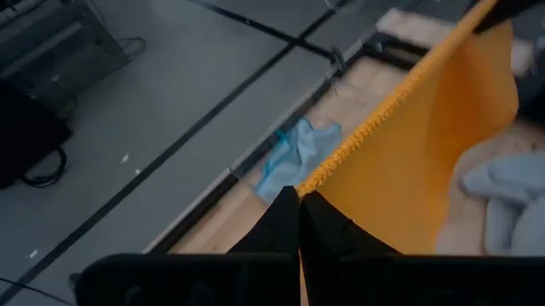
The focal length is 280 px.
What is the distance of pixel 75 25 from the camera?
5.360 ft

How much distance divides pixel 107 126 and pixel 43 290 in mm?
1045

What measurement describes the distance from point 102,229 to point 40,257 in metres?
0.334

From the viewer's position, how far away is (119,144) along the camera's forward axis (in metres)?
1.816

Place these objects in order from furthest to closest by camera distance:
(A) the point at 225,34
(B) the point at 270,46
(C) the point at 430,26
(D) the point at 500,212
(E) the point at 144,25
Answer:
(E) the point at 144,25 → (A) the point at 225,34 → (B) the point at 270,46 → (C) the point at 430,26 → (D) the point at 500,212

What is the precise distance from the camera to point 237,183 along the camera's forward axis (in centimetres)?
55.7

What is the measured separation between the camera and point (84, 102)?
83.47 inches

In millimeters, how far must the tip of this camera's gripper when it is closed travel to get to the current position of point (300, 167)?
428

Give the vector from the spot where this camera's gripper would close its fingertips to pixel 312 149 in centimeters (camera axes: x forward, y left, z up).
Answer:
(42.8, -6.3, 3.1)

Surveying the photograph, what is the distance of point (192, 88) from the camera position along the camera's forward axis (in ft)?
6.428

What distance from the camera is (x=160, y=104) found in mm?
1948

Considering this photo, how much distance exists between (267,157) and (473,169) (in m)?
0.367

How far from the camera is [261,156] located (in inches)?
22.67

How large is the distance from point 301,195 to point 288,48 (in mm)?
2071

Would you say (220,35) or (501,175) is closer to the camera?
(501,175)

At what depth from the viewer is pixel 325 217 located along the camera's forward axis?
7.9cm

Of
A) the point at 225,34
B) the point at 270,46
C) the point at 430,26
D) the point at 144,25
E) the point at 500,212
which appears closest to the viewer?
the point at 500,212

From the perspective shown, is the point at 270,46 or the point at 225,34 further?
the point at 225,34

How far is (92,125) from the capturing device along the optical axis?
6.464ft

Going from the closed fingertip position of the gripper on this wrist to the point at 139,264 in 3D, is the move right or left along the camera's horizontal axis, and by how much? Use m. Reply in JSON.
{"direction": "left", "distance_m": 0.027}

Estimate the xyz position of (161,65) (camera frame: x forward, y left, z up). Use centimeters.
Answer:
(218.4, 90.1, 71.5)

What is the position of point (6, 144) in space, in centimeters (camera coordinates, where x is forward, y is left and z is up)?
(148.5, 145.9, 5.7)

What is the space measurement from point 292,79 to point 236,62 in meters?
0.478

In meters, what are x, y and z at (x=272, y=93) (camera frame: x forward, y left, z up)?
(1.801, 0.010, 0.408)

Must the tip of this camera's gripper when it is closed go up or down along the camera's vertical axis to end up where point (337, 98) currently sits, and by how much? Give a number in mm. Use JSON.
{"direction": "up", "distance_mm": 145}

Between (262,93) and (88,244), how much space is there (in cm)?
134.1

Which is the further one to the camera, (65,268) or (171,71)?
(171,71)
